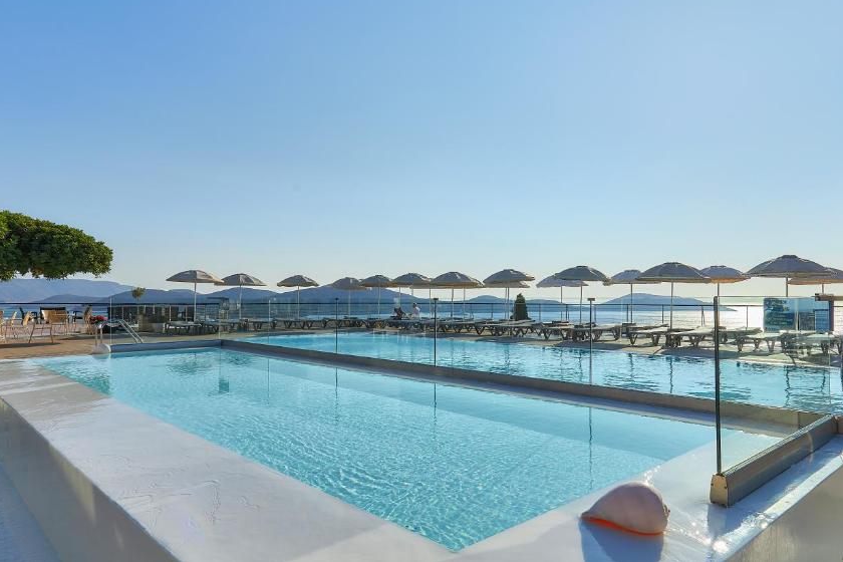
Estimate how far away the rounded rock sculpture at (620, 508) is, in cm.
224.2
